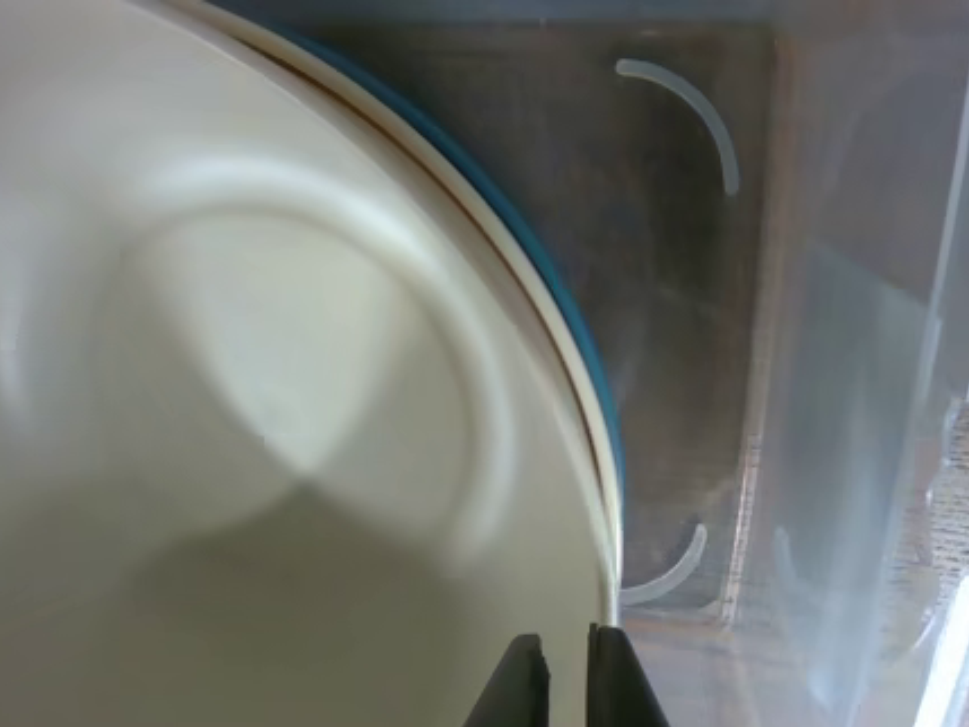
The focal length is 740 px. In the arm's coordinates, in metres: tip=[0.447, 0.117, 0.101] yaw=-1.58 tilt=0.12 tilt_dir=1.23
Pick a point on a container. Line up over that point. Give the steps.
Container: pixel (848, 339)
Where the gripper would land: (597, 381)
Gap right in the picture ≈ 0.062 m
Gap up in the picture ≈ 0.015 m
Picture right, in the arm's axes = (cos(yaw), sin(yaw)) = (cos(-1.58), sin(-1.58)) = (-0.009, -1.000)
Picture up, in the arm's axes = (-sin(yaw), cos(yaw)) = (1.000, -0.009)
Move = gap right × picture right + gap up × picture up = 0.062 × (-0.009, -1.000) + 0.015 × (1.000, -0.009) = (0.014, -0.062) m
New position = tip + move = (0.447, 0.117) + (0.014, -0.062) = (0.461, 0.055) m
Distance to move = √(0.014² + (-0.062)²) = 0.064 m
Lined up to begin with (within 0.02 m)? 0.064 ≥ 0.02, so no
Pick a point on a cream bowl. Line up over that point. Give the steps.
Cream bowl: pixel (172, 384)
Where the gripper would land: (597, 381)
Gap right in the picture ≈ -0.102 m
Gap up in the picture ≈ 0.005 m
Picture right, in the arm's axes = (cos(yaw), sin(yaw)) = (cos(-1.58), sin(-1.58)) = (-0.009, -1.000)
Picture up, in the arm's axes = (-sin(yaw), cos(yaw)) = (1.000, -0.009)
Move = gap right × picture right + gap up × picture up = -0.102 × (-0.009, -1.000) + 0.005 × (1.000, -0.009) = (0.006, 0.102) m
New position = tip + move = (0.447, 0.117) + (0.006, 0.102) = (0.453, 0.219) m
Distance to move = √(0.006² + 0.102²) = 0.102 m
Lined up to begin with (within 0.02 m)? 0.102 ≥ 0.02, so no
